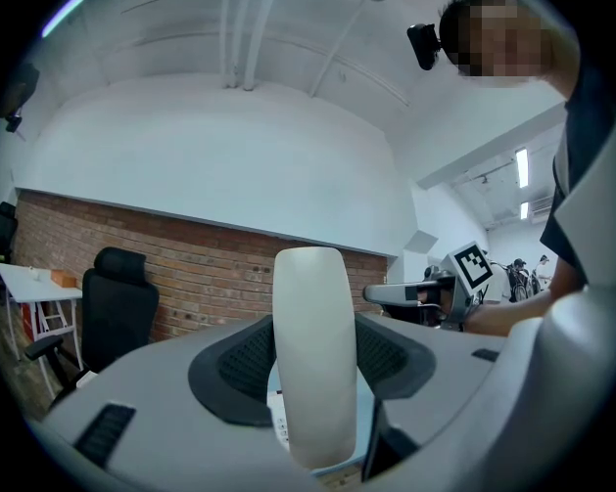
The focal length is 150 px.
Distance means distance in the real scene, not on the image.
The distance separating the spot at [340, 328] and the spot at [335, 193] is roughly 1082 mm.
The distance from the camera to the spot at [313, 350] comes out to 75 mm.
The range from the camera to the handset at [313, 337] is 78 mm.
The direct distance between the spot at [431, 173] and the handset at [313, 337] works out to 1641 mm.
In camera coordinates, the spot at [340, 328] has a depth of 80 mm.
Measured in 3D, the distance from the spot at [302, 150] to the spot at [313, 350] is 1242 mm.
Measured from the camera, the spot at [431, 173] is 1032 mm away.
